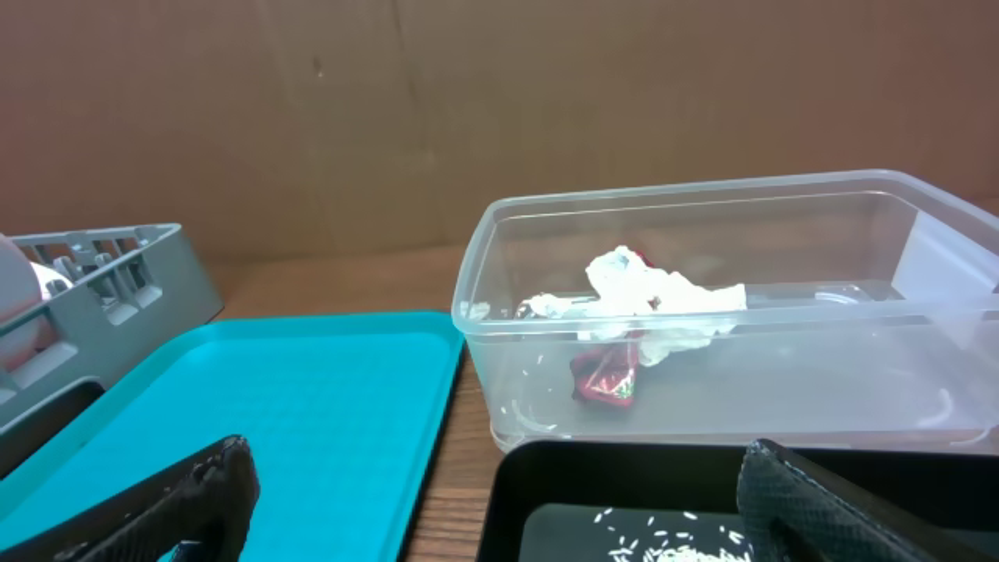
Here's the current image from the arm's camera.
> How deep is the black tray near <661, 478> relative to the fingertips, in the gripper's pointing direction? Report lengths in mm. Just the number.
127
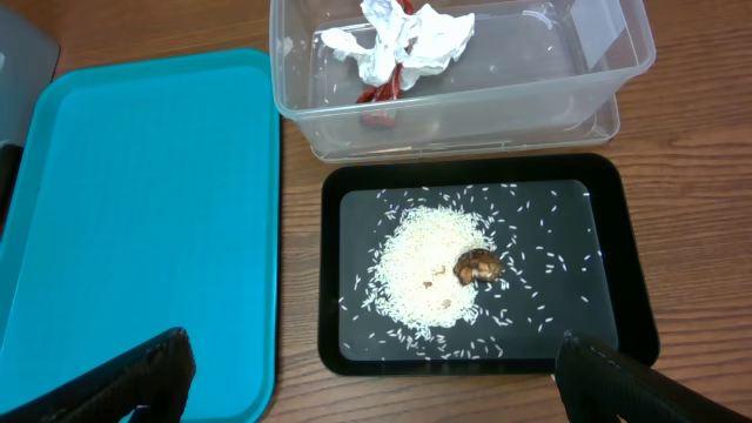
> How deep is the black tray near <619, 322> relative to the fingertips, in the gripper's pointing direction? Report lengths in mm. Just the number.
191
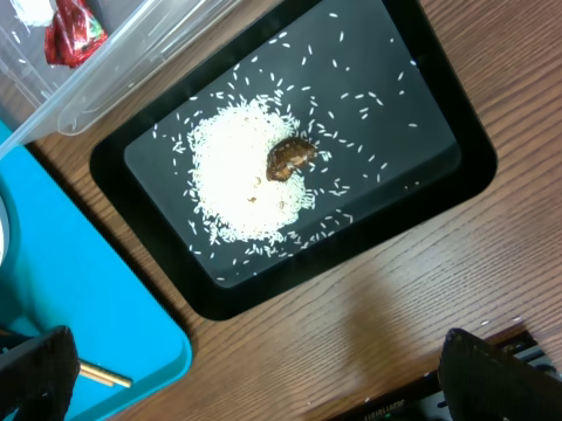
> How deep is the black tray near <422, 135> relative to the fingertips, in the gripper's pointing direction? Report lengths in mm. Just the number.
225
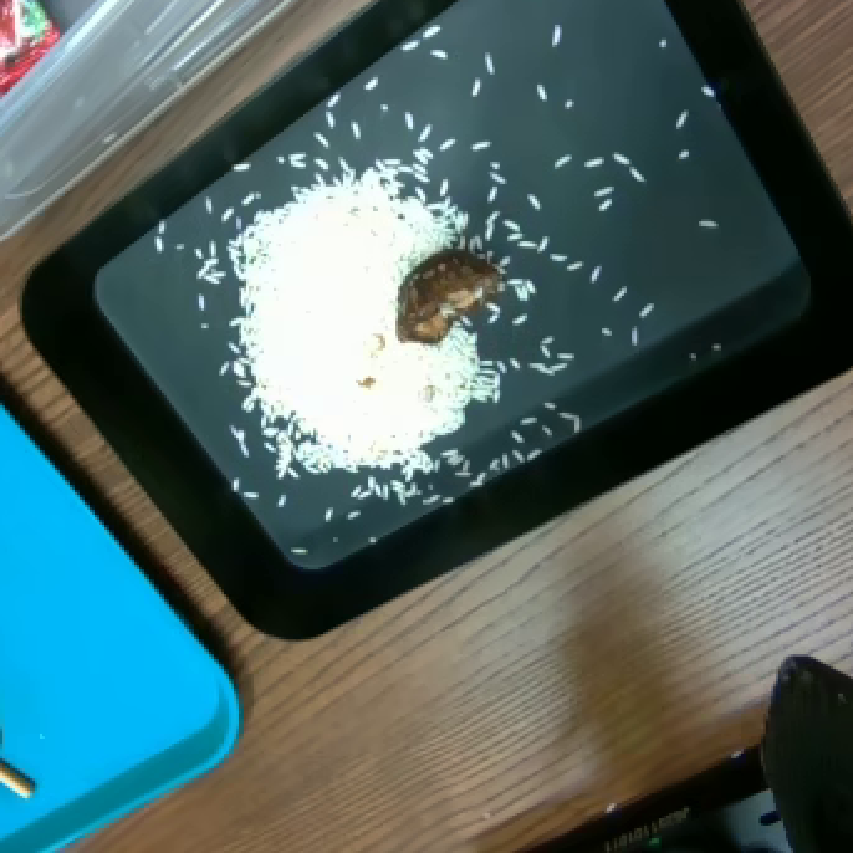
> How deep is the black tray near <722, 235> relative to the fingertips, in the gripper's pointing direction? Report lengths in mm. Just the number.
226
